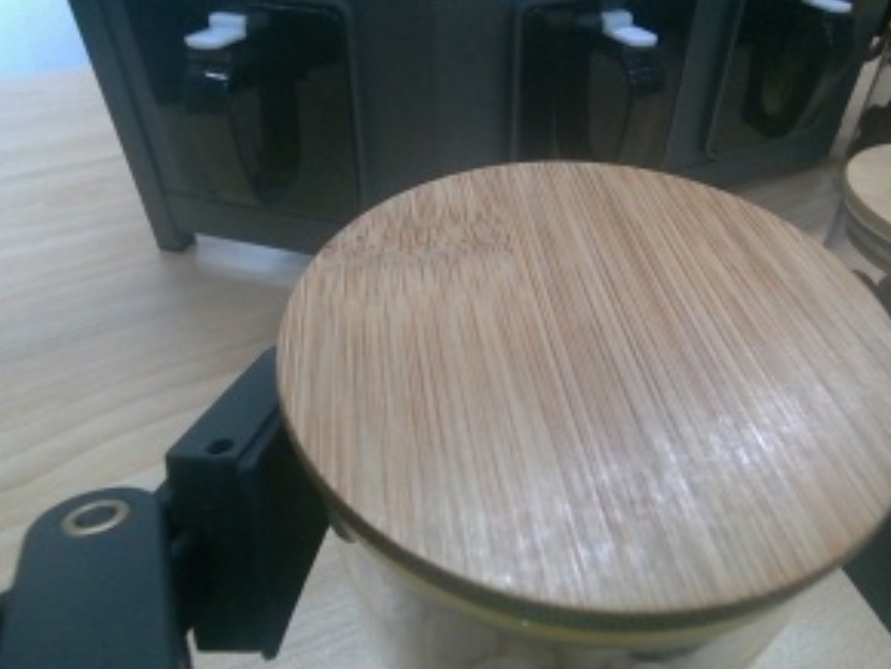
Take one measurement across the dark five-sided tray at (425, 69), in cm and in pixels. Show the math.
Actual size ≈ 32.2 cm
Edges: (109, 107), (849, 107)
Apparent size = 849 − 109 = 740 px
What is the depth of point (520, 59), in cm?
20.9
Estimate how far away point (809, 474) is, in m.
0.060
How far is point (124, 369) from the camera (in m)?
0.226
